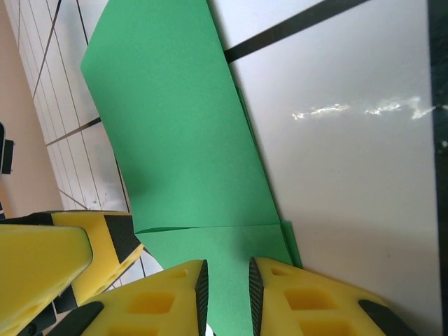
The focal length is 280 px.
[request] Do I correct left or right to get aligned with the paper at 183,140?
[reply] left
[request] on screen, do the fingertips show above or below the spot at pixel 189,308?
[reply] above
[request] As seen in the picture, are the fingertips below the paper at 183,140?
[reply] yes
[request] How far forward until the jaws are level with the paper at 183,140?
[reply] 3.4 centimeters
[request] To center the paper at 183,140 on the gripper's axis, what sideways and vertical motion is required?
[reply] left by 1.8 centimeters, up by 3.5 centimeters
